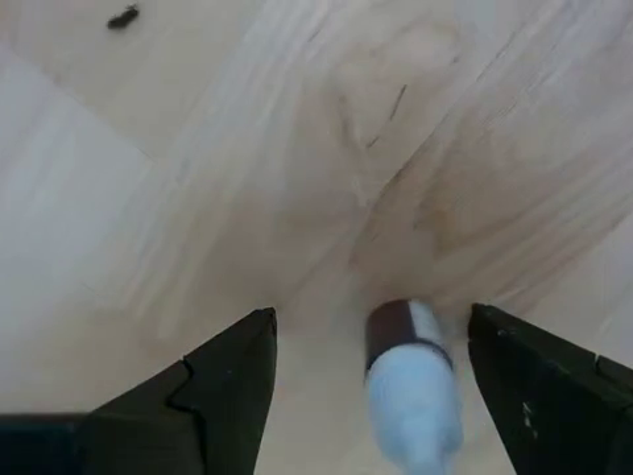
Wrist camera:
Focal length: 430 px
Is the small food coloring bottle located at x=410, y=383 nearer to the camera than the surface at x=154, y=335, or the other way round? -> The small food coloring bottle located at x=410, y=383
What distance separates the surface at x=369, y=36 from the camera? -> 9.1 cm
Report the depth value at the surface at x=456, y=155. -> 9.5 cm
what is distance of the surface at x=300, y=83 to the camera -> 9.3 cm
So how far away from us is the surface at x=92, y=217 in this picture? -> 10.2 cm
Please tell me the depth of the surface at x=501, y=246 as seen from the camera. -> 9.9 cm
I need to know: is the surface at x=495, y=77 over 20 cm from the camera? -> Nope
